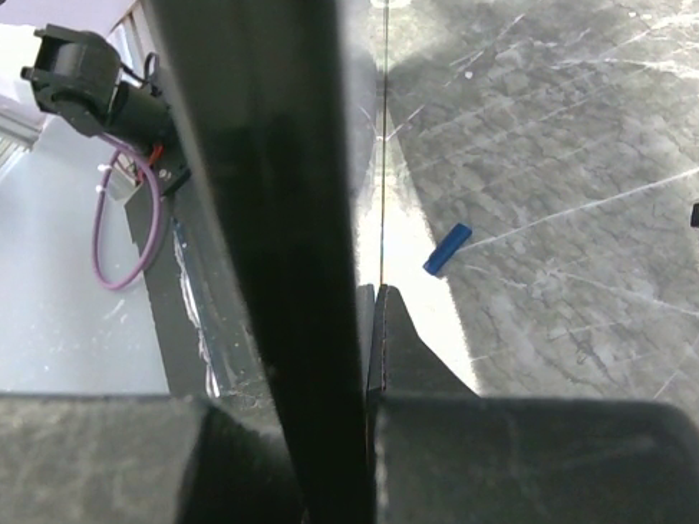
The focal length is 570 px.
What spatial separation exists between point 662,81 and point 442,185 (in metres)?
0.159

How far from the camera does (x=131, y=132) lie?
24.42 inches

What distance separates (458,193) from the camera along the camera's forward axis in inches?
15.71

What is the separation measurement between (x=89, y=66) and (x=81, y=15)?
34.3 centimetres

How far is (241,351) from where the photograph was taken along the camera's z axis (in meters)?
0.484

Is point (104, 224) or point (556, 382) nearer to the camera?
point (556, 382)

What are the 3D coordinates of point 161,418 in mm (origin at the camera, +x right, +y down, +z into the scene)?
(-11, 9, 36)

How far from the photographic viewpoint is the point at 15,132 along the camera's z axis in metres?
0.884

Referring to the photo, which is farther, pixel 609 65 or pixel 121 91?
pixel 121 91

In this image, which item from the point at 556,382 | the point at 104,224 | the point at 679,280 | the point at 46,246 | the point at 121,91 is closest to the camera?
the point at 679,280

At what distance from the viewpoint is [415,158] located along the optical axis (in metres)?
0.433

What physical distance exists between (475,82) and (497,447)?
0.422m

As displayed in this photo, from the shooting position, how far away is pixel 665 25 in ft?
1.113

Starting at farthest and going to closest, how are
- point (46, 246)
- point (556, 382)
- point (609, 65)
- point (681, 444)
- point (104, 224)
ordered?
point (46, 246) → point (104, 224) → point (609, 65) → point (556, 382) → point (681, 444)

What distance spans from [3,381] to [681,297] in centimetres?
74.4

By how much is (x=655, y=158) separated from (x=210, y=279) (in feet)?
1.269

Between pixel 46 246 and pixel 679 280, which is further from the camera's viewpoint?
pixel 46 246

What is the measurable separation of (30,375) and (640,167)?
26.57 inches

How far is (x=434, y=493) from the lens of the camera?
32 millimetres

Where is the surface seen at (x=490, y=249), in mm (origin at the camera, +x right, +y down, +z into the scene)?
(94, -9, 372)

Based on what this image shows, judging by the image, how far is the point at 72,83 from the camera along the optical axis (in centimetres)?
54.5

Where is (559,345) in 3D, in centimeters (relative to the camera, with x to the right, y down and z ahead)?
(12.3, 4.9, 32.7)

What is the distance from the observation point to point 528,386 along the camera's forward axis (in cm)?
33.1
